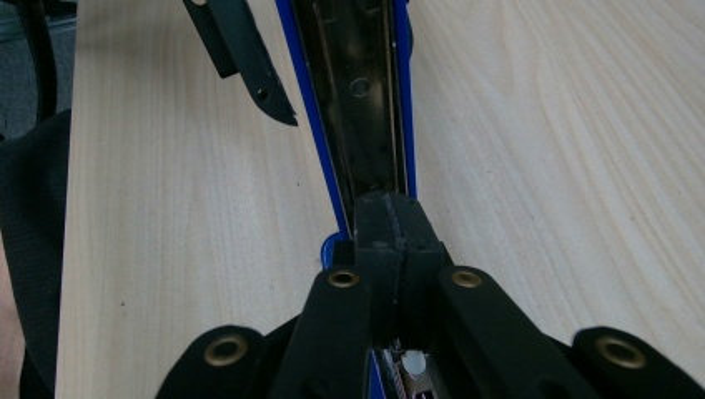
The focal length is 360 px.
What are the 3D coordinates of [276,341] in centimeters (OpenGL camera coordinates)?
(-1.3, -2.5, -6.3)

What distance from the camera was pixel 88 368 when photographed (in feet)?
0.51

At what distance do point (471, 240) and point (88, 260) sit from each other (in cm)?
18.1

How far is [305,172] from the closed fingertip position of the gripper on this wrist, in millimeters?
79

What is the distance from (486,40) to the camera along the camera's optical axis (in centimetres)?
20.4

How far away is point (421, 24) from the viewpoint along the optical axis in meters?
0.21

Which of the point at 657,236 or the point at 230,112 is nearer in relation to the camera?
the point at 657,236

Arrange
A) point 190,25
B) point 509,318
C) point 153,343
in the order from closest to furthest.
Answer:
1. point 509,318
2. point 153,343
3. point 190,25

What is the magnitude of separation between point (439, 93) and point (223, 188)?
12.3 cm

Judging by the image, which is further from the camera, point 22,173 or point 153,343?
point 22,173

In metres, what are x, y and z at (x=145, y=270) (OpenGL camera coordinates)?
(-0.097, -0.033, -0.169)

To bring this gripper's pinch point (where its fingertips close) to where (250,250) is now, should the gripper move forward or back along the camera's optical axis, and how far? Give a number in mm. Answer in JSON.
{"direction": "forward", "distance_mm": 57}

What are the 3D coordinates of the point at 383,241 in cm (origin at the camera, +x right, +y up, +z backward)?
(0.7, -0.9, -7.8)

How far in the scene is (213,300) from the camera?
0.532 feet

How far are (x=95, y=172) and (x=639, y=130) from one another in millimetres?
279

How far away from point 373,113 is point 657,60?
0.645ft

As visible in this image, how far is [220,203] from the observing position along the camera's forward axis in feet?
0.58

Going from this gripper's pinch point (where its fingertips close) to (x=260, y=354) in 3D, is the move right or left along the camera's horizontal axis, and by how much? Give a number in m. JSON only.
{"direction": "left", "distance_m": 0.023}

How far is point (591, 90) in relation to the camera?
0.19 metres

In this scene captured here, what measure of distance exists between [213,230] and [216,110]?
0.224ft

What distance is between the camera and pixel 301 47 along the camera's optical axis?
0.265 ft

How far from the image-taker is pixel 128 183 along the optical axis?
185 millimetres

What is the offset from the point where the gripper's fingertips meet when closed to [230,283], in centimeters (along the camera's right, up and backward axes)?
(-6.4, -3.2, -5.2)

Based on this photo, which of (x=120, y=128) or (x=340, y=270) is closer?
(x=340, y=270)

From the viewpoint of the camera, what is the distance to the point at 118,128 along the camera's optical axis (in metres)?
0.20

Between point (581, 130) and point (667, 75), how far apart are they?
0.06m

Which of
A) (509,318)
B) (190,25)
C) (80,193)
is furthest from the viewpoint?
(190,25)
